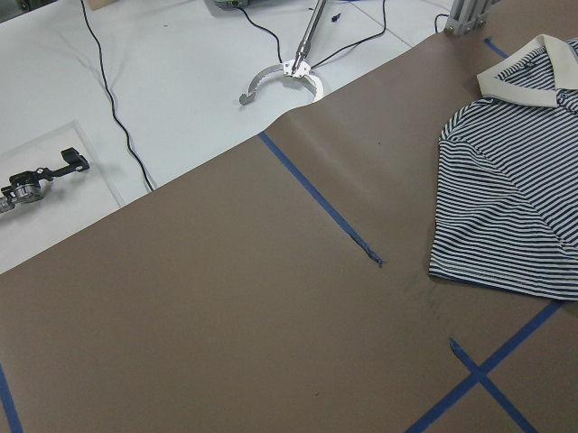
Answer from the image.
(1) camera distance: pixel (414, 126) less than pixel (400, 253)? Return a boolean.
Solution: false
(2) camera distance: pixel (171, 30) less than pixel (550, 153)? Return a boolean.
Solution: false
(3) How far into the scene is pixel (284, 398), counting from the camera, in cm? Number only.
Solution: 41.9
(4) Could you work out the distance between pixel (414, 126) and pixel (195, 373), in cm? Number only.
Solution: 42.9
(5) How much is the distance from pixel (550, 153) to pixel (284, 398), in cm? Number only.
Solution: 46.3
